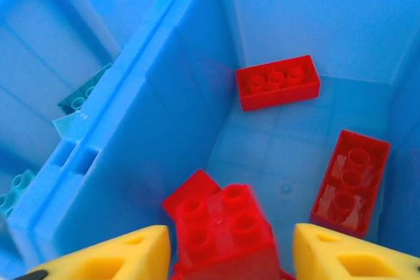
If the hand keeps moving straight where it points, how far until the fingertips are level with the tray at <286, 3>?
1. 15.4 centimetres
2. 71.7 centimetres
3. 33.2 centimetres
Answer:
1. 15.4 centimetres
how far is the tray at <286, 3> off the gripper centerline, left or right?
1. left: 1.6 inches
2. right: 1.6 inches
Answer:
2. right: 1.6 inches
